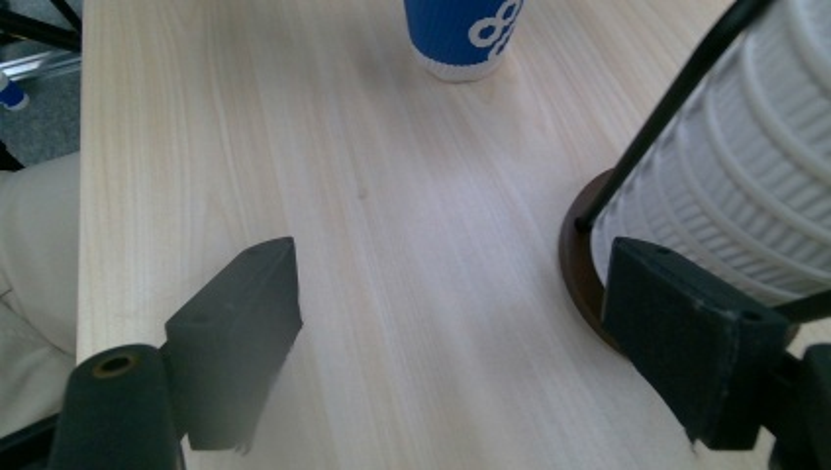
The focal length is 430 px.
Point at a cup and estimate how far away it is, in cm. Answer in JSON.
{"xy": [459, 28], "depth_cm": 21.7}
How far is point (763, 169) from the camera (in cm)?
10.2
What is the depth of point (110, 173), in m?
0.237
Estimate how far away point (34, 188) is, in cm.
30.5
